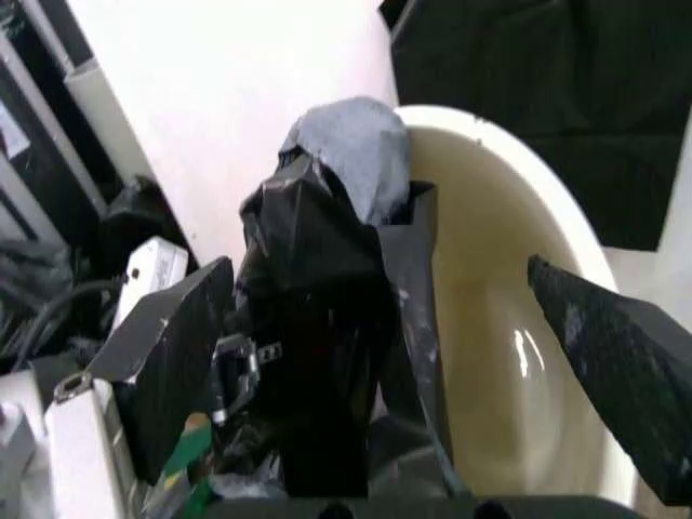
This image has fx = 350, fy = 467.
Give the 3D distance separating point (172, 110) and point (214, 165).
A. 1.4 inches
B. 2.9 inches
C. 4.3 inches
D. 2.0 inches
C

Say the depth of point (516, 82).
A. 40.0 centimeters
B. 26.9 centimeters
A

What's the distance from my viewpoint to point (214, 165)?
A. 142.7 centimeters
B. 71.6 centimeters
B

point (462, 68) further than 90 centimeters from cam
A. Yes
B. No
B

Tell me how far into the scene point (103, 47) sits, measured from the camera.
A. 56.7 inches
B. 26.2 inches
B

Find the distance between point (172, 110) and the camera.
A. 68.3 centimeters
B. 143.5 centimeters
A

